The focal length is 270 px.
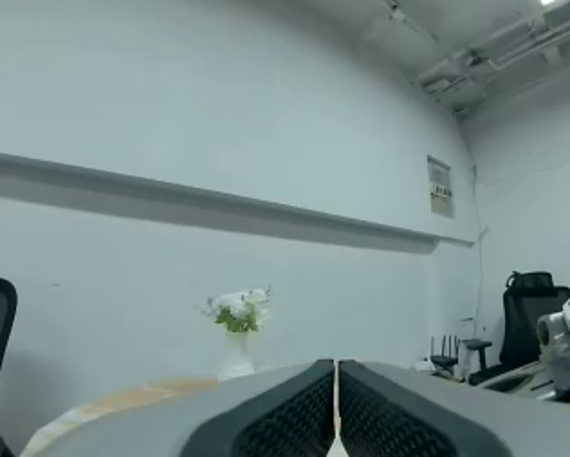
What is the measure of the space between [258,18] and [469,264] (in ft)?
9.610

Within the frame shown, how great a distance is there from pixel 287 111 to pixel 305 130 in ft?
0.544

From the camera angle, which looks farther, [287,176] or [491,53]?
[491,53]

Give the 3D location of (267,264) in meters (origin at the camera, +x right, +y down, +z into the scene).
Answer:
(-0.100, 0.205, 1.547)

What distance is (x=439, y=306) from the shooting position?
2137mm

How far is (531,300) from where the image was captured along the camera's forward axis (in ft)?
4.539

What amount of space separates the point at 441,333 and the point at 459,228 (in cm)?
104.6

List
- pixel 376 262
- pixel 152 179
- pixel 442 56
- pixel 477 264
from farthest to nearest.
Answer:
pixel 477 264, pixel 442 56, pixel 376 262, pixel 152 179

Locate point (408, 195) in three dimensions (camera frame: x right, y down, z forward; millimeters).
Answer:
(991, -267, 2035)

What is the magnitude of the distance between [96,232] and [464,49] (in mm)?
2999

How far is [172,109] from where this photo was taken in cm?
129.2

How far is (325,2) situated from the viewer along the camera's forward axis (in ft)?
5.888

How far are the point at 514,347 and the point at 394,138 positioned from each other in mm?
1865

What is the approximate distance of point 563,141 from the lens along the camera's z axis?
67.92 inches

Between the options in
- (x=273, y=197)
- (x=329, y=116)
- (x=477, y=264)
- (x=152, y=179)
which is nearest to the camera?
(x=152, y=179)

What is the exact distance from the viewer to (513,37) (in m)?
1.721

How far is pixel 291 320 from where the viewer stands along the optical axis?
154.4 centimetres

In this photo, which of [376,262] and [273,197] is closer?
[273,197]

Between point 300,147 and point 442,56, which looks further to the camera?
point 442,56

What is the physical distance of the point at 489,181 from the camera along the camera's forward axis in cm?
243.8

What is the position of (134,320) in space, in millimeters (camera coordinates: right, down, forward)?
(-717, 426, 1203)

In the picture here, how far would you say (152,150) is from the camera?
1229 mm

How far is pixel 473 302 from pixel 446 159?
1.543 metres
